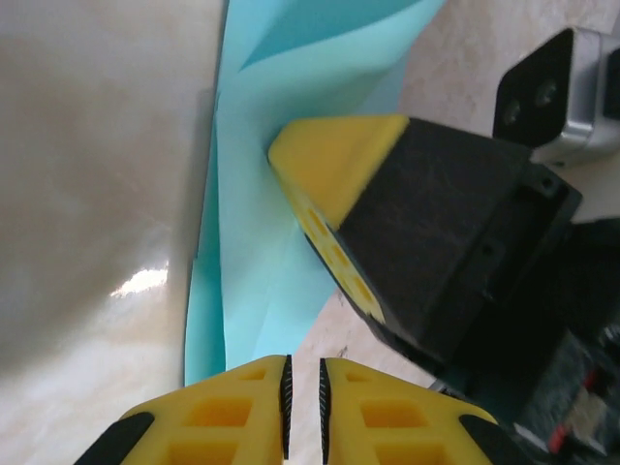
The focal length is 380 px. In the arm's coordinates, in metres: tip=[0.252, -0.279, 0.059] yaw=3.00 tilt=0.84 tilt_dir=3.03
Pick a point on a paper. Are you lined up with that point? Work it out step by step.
Paper: pixel (300, 58)
Going straight down, the gripper lands at: (203, 305)
Offset right in the picture ≈ 0.035 m
Offset up in the picture ≈ 0.071 m
Picture right, in the arm's axes = (cos(yaw), sin(yaw)) = (cos(3.00), sin(3.00)) = (-0.990, 0.141)
Picture up, in the arm's axes = (-sin(yaw), cos(yaw)) = (-0.141, -0.990)
Move = offset right · picture right + offset up · picture up = 0.035 · (-0.990, 0.141) + 0.071 · (-0.141, -0.990) = (-0.045, -0.065) m
Goal = tip + move = (0.252, -0.279) + (-0.045, -0.065) = (0.207, -0.344) m
Length of the move = √((-0.045)² + (-0.065)²) = 0.079 m
Lined up (within 0.02 m)? 0.079 ≥ 0.02, so no
